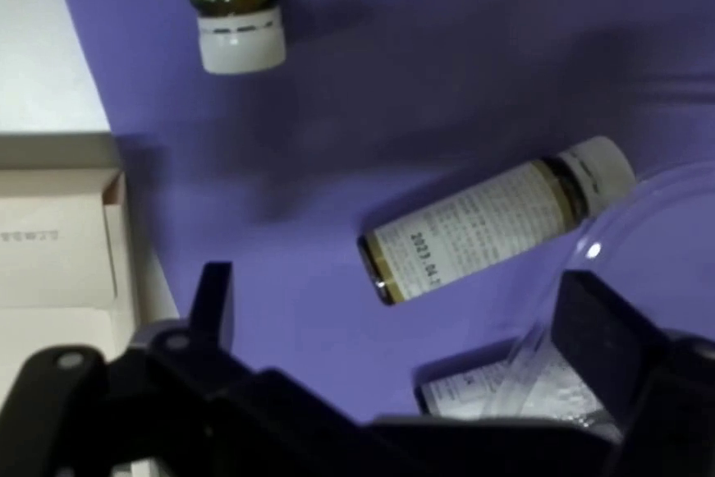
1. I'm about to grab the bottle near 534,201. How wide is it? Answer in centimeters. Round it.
Roughly 2 cm
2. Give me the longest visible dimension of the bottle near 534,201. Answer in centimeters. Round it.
Roughly 8 cm
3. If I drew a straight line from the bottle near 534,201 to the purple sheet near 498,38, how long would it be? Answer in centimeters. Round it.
Roughly 5 cm
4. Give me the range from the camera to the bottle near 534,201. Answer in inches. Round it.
Roughly 7 in
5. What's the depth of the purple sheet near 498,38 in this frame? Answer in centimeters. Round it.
Roughly 17 cm
